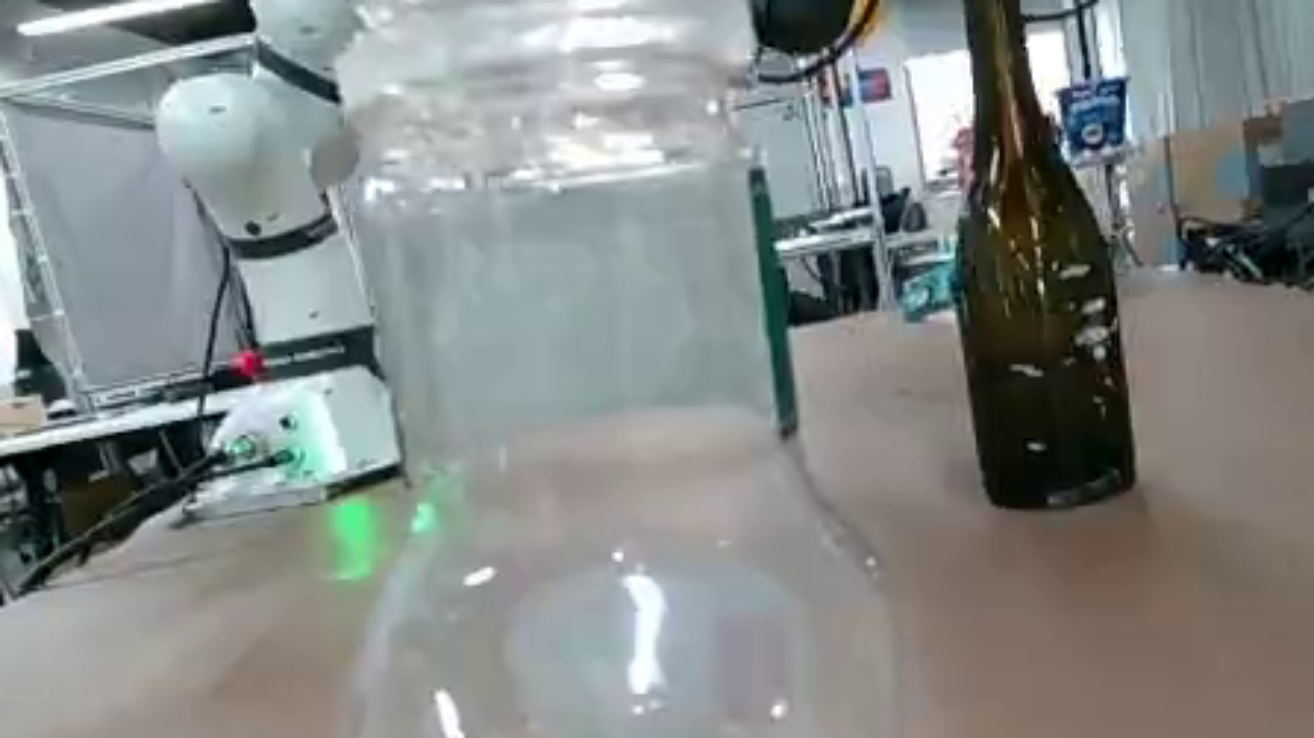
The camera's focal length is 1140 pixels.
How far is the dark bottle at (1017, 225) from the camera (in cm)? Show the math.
True size ≈ 6.7 cm
Edges: (962, 233), (1090, 216)
Size in the image = √((1090 − 962)² + (233 − 216)²) = 129 px
Distance from the camera = focal length × true size ÷ size in the image = 1140 × 6.7 ÷ 129 = 59.2 cm
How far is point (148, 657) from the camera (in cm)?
67.7
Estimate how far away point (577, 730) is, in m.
0.094
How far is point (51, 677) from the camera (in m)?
0.670
